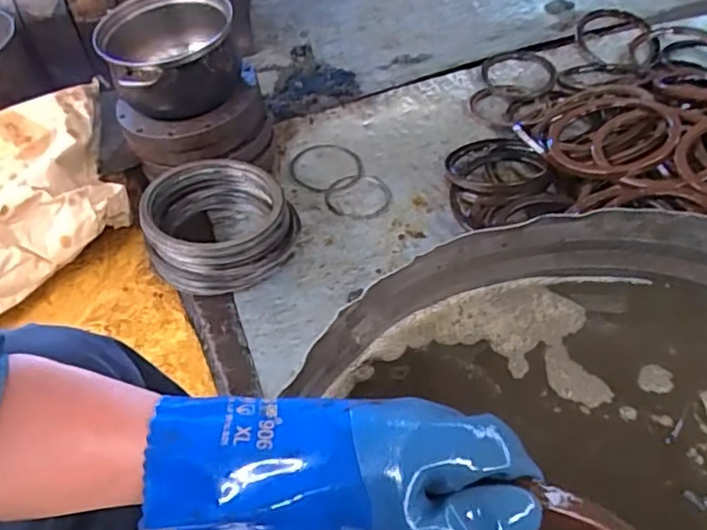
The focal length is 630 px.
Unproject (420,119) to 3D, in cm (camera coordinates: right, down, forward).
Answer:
(13.4, -29.0, 124.9)

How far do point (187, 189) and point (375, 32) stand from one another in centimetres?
80.6

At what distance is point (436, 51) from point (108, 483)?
135.5 cm

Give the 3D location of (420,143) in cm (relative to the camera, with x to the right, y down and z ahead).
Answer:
(12.9, -23.4, 120.9)

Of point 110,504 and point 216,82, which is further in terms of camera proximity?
point 216,82

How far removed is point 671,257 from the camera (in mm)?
579

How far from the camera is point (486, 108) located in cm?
128.0

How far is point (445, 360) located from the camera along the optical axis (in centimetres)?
55.2

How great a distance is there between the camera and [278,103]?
4.122ft

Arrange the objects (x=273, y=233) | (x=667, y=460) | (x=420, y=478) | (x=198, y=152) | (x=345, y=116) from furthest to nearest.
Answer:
(x=345, y=116), (x=198, y=152), (x=273, y=233), (x=667, y=460), (x=420, y=478)

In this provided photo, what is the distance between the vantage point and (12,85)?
105.7 centimetres

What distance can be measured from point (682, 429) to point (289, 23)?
1.352 metres

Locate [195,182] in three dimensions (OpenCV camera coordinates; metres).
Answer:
(-0.255, -0.133, 1.003)

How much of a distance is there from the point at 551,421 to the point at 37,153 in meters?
0.867

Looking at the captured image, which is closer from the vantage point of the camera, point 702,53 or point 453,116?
point 453,116

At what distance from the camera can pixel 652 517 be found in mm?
465

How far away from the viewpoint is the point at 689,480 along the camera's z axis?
483 millimetres

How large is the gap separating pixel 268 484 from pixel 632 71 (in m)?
1.340

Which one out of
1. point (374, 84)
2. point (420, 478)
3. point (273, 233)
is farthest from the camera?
point (374, 84)

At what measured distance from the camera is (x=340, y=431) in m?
0.333

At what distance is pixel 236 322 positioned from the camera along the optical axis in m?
0.905

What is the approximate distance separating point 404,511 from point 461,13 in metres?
1.562
